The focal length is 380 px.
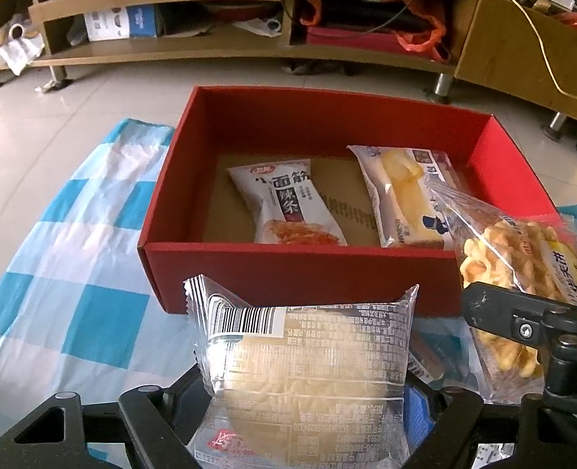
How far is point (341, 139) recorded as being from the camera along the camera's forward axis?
13.85 inches

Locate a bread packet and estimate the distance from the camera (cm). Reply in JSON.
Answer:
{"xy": [407, 198], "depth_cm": 29.7}

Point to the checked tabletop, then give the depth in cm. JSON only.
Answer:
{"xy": [64, 306], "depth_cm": 24.8}

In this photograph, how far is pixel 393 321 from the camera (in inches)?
4.80

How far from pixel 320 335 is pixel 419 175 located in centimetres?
24.5

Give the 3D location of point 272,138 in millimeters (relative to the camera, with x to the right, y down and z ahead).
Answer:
(-15, -90, 351)

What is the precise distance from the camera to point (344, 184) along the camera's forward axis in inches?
13.33

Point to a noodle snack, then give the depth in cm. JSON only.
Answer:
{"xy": [289, 203], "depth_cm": 28.6}

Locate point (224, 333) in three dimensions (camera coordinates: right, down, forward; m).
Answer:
(-0.021, 0.032, 0.122)

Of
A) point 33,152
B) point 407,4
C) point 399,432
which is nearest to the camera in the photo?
point 399,432

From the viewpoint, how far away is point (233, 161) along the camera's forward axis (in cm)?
35.3

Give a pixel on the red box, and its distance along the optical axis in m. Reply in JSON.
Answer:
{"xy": [300, 275], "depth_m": 0.212}

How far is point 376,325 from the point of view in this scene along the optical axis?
0.121m

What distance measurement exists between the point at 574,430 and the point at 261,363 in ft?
0.306

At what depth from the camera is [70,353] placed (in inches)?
8.88

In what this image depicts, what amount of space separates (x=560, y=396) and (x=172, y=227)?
22.6cm

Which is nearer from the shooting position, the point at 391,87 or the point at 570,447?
the point at 570,447

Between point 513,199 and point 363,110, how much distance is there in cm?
15.5

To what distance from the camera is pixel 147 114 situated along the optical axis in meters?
0.877

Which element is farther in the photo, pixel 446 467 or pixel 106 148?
pixel 106 148

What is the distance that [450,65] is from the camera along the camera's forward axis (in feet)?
2.686

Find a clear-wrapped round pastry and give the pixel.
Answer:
(305, 372)
